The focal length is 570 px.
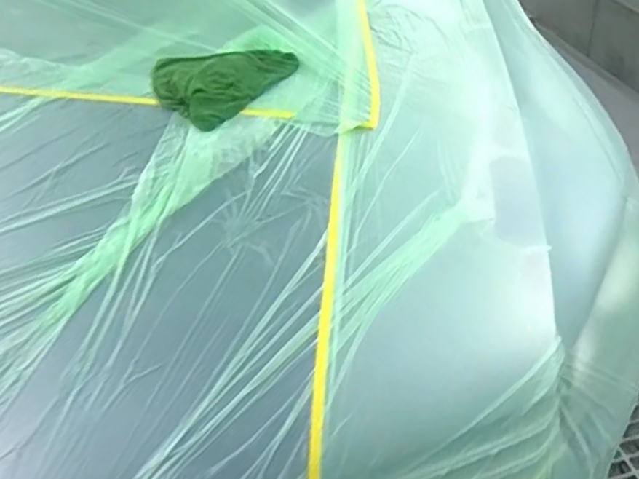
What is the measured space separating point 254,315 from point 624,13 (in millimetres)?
1952

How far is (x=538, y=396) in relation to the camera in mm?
779

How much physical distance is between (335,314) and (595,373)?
1.336ft

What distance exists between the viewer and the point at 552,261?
2.796ft

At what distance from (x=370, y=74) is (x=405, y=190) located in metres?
0.248

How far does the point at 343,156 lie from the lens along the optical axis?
91.8 cm

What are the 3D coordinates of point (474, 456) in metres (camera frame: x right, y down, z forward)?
(0.211, 0.297, 0.776)

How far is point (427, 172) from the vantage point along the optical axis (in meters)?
0.904

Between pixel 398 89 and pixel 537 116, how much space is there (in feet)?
0.794

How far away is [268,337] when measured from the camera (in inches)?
30.73

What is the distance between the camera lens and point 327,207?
34.14 inches

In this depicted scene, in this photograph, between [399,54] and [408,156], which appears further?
[399,54]

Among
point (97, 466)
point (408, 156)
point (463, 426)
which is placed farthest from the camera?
point (408, 156)

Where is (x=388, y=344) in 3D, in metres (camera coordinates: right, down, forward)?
(0.097, 0.148, 0.800)

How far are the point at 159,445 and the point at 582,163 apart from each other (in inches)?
30.60

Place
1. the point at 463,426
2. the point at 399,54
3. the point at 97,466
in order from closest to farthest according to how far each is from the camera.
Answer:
the point at 97,466, the point at 463,426, the point at 399,54

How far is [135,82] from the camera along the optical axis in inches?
36.51

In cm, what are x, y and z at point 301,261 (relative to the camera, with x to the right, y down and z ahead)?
(-2.6, 3.2, 82.4)

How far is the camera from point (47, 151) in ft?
2.648

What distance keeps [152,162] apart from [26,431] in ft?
1.311

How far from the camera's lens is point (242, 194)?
868 millimetres

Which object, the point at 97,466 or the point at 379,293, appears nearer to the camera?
the point at 97,466

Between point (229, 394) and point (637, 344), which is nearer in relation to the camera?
point (229, 394)
